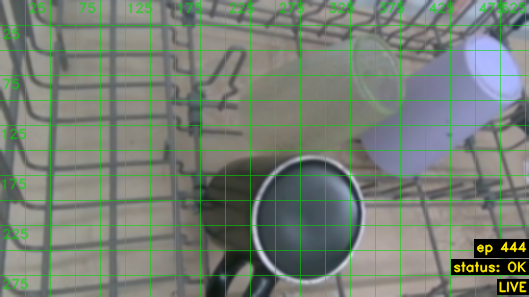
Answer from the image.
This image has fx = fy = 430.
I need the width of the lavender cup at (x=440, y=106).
A grasp on the lavender cup at (x=440, y=106) requires a jaw opening of about 6.9 cm.
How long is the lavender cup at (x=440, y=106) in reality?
Lengthwise, the lavender cup at (x=440, y=106) comes in at around 14.3 cm.
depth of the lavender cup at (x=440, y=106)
Measured from the camera, the lavender cup at (x=440, y=106) is 34.1 cm away.
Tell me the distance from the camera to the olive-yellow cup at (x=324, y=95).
The image puts the olive-yellow cup at (x=324, y=95) at a depth of 29.5 cm.
